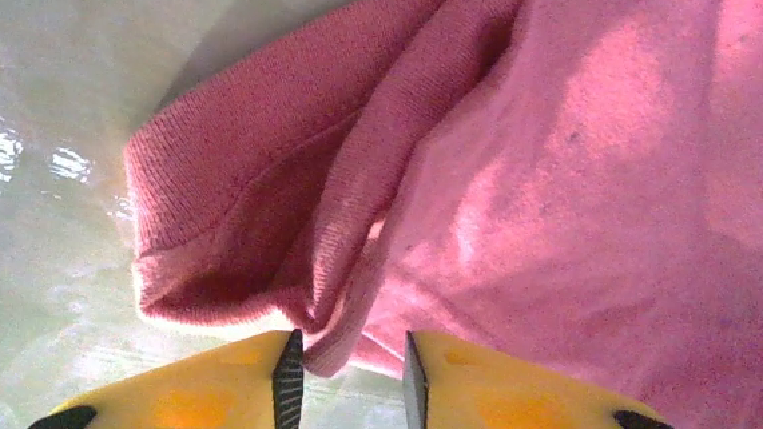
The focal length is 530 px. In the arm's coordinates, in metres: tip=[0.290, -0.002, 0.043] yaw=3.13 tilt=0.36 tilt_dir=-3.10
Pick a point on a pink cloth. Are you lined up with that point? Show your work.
Pink cloth: pixel (511, 153)
Going straight down, the gripper lands at: (333, 283)
Offset right in the picture ≈ 0.046 m
Offset up in the picture ≈ 0.017 m
Picture right, in the arm's axes = (cos(yaw), sin(yaw)) = (cos(3.13), sin(3.13)) = (-1.000, 0.012)
Picture up, in the arm's axes = (-sin(yaw), cos(yaw)) = (-0.012, -1.000)
Move = offset right × picture right + offset up × picture up = 0.046 × (-1.000, 0.012) + 0.017 × (-0.012, -1.000) = (-0.046, -0.016) m
Target = tip + move = (0.290, -0.002) + (-0.046, -0.016) = (0.244, -0.018) m
Distance to move = √((-0.046)² + (-0.016)²) = 0.049 m
Lined up (within 0.02 m)? 0.049 ≥ 0.02, so no
